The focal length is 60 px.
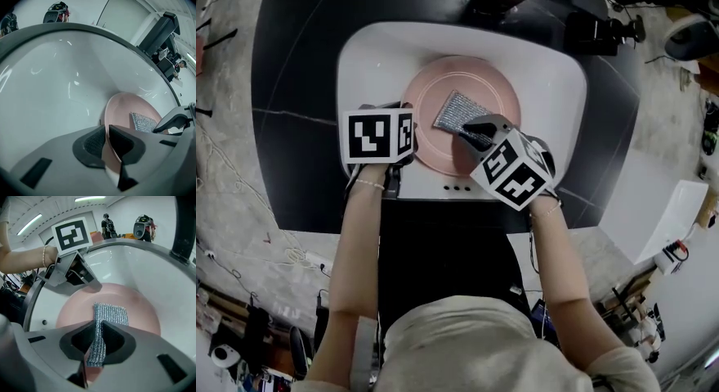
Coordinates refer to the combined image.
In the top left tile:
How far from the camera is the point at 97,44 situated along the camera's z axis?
0.083 meters

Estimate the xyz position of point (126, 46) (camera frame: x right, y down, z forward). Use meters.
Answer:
(0.058, -0.113, 0.089)

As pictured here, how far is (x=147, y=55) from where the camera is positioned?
0.110 metres

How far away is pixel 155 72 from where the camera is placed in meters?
0.134

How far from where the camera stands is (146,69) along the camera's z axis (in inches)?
5.12

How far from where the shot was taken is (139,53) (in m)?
0.098

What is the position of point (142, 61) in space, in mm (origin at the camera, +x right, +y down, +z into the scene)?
(118, -101, 111)

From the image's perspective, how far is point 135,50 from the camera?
0.094 meters

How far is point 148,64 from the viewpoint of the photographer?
117mm

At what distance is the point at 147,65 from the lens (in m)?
0.121

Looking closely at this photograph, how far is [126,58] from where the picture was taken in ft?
0.360
